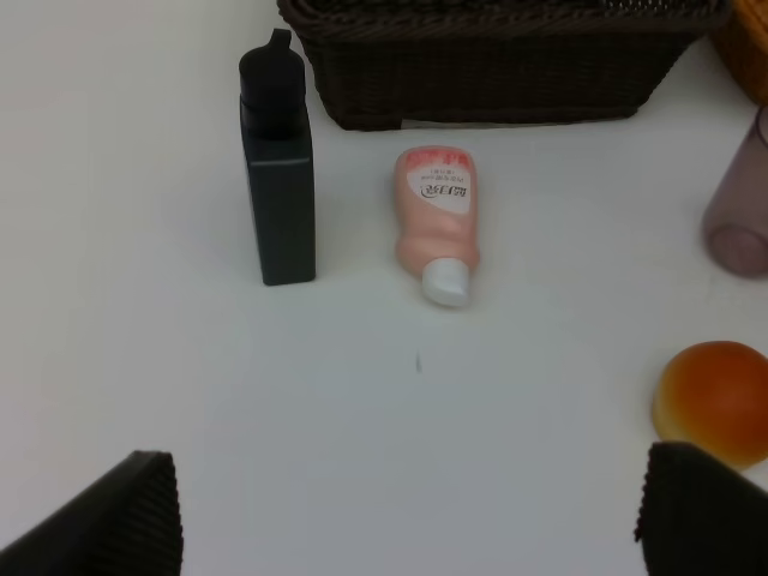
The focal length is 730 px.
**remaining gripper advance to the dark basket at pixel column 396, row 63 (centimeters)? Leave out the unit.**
39.2

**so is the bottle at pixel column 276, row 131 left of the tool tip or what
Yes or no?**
Yes.

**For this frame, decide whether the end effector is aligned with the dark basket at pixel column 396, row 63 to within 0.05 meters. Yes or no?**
Yes.

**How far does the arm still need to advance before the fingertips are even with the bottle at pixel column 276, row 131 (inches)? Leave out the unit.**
10.6

